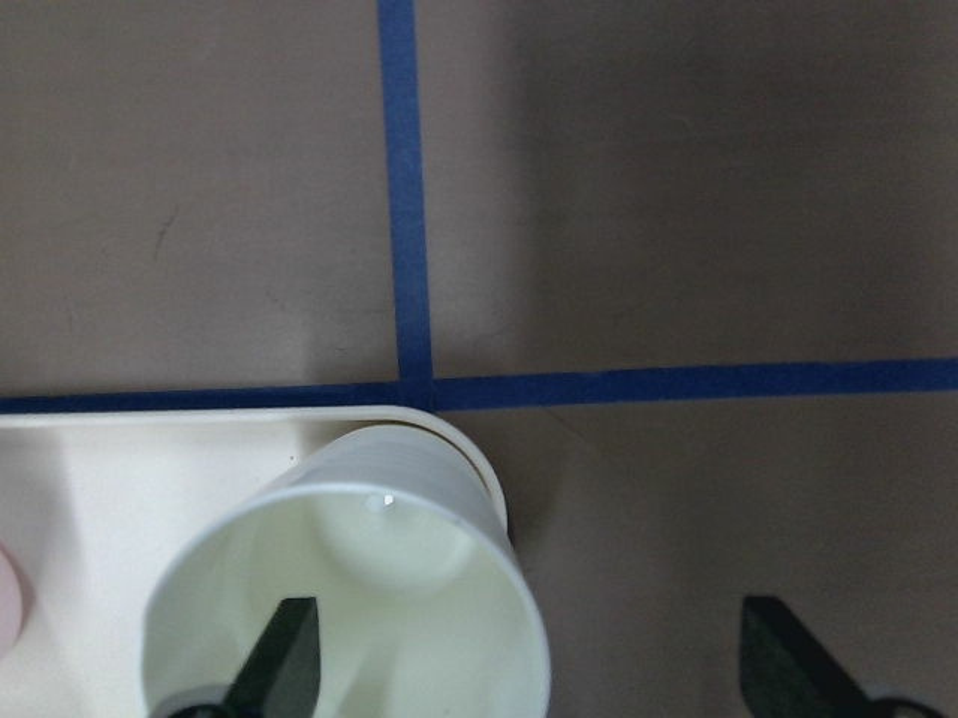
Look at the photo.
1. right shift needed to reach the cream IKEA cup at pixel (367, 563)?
Nope
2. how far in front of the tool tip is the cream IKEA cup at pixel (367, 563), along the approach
Around 0.051 meters
